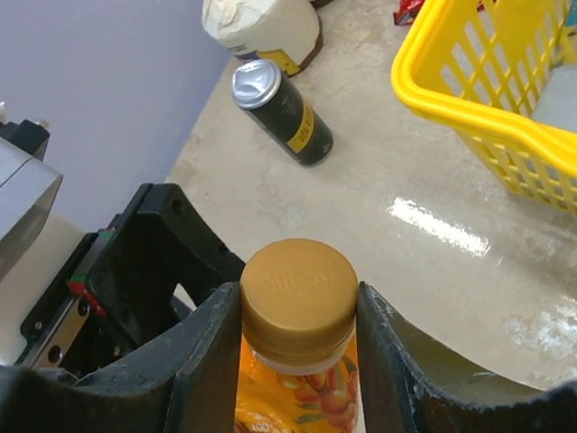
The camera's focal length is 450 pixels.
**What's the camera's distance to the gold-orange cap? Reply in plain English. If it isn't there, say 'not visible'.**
The camera sees the gold-orange cap at a depth of 14.3 centimeters.

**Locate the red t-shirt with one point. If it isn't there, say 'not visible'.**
not visible

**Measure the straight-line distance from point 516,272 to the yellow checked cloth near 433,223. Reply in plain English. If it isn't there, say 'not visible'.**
not visible

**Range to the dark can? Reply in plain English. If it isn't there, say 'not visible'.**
The camera depth at the dark can is 46.1 centimeters.

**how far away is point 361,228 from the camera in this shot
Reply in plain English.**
From the viewpoint of this photo, point 361,228 is 51.2 centimeters away.

